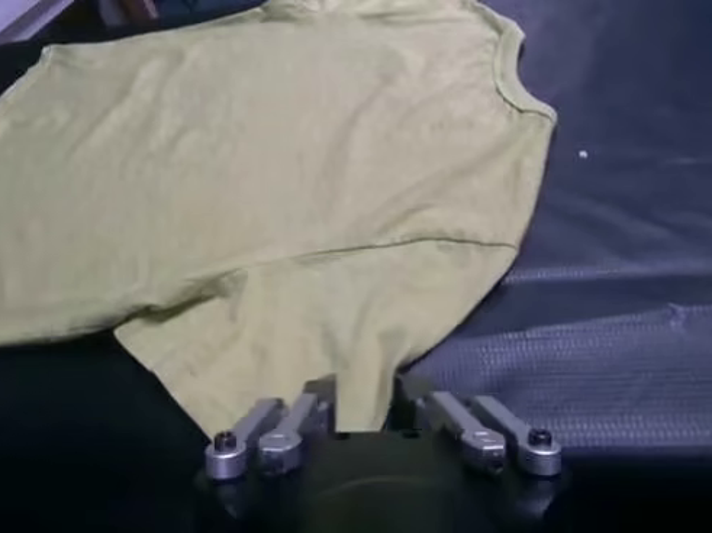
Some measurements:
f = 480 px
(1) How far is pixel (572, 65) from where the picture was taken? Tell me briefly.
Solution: From where the picture was taken, pixel (572, 65) is about 0.391 meters away.
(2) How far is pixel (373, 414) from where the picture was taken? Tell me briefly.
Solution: From where the picture was taken, pixel (373, 414) is about 0.247 meters away.
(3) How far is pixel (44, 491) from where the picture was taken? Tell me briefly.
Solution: From where the picture was taken, pixel (44, 491) is about 0.237 meters away.
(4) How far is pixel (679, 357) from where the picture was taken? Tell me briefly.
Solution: From where the picture was taken, pixel (679, 357) is about 0.225 meters away.
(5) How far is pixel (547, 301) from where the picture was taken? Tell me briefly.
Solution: From where the picture was taken, pixel (547, 301) is about 0.256 meters away.
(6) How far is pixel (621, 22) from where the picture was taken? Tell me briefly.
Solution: From where the picture was taken, pixel (621, 22) is about 0.418 meters away.
